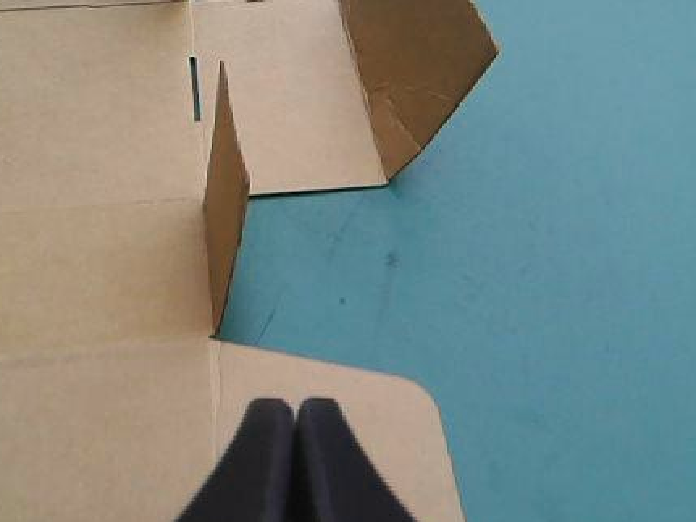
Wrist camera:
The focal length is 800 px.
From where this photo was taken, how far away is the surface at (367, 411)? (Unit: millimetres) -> That's 361 millimetres.
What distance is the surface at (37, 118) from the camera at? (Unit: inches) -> The camera is 17.8 inches from the surface at (37, 118).
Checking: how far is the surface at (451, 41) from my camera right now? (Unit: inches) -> Roughly 16.4 inches from the viewpoint.
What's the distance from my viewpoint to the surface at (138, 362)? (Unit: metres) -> 0.363 metres from the camera.
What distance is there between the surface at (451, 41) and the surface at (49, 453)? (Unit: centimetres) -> It comes to 27.9 centimetres.
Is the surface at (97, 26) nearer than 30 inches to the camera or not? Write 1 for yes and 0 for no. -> 1
